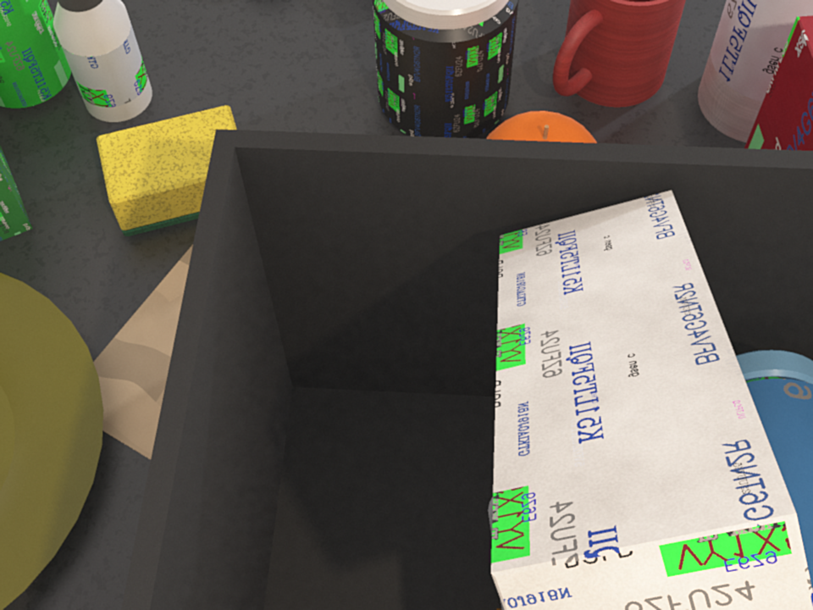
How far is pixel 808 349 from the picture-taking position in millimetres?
544

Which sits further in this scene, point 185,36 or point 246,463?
point 185,36

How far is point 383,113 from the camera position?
727 millimetres

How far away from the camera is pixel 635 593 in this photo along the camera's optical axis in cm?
25.2

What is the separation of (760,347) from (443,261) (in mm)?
177

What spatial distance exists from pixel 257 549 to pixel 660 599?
307 mm

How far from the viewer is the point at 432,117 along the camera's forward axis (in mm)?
685

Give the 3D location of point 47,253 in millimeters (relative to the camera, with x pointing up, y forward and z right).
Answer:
(32, 673, -226)

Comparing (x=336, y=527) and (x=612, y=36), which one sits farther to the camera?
(x=612, y=36)

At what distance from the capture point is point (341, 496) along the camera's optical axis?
0.58 metres

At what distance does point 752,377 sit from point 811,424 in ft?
0.12

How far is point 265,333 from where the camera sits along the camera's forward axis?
1.711ft

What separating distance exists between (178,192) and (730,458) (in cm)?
46.3

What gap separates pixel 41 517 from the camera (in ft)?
1.87

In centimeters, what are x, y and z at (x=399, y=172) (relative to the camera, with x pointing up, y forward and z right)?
(5.5, 43.9, -0.3)

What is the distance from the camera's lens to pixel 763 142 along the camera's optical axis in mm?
600

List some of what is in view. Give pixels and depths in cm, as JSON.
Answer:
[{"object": "sponge", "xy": [160, 169], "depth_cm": 65.8}]

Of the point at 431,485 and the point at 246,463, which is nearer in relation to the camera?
the point at 246,463
